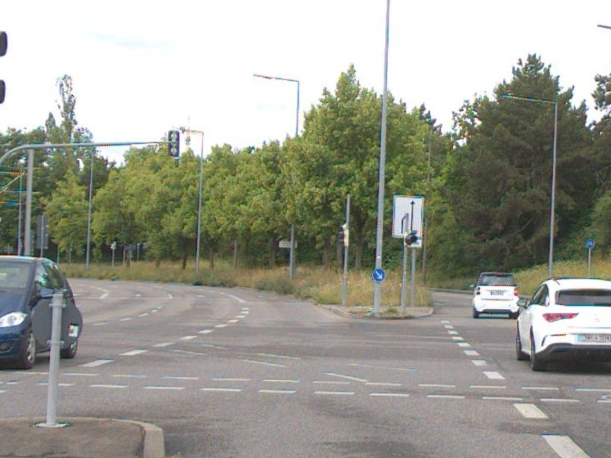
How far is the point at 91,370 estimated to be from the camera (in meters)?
19.2

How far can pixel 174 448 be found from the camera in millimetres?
11099

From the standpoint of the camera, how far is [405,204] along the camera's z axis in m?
53.3

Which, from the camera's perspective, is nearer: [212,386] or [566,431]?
[566,431]

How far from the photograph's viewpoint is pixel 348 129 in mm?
62783

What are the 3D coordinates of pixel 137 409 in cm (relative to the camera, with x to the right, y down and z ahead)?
(-173, 178, 1390)

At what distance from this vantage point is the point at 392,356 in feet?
78.2

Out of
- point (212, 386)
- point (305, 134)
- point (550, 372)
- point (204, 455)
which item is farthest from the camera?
point (305, 134)

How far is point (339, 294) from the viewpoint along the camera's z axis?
181 ft

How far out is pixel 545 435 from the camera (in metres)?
12.0

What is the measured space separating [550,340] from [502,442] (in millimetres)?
8572

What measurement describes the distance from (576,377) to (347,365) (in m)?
3.85

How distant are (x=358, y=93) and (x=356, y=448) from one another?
53.4 metres

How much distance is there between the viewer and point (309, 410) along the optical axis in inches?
550

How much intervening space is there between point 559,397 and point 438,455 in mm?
5605

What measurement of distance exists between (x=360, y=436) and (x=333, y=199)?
49385mm

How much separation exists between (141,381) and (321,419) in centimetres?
509

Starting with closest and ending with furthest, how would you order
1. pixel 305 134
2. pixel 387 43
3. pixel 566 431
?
1. pixel 566 431
2. pixel 387 43
3. pixel 305 134

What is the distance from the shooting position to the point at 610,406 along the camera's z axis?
1472 centimetres

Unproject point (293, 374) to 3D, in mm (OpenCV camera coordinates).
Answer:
(-178, 2027, 19445)

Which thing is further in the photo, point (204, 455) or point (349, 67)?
point (349, 67)

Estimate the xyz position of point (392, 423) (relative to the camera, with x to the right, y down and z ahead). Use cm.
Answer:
(85, 182, 1293)

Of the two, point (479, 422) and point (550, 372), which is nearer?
point (479, 422)
